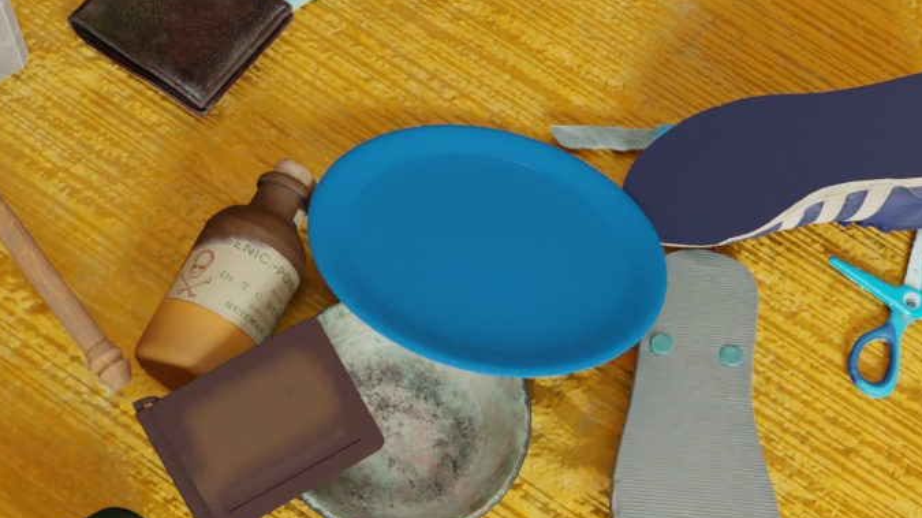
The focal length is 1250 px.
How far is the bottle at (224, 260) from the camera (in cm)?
76.4
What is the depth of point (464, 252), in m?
0.76
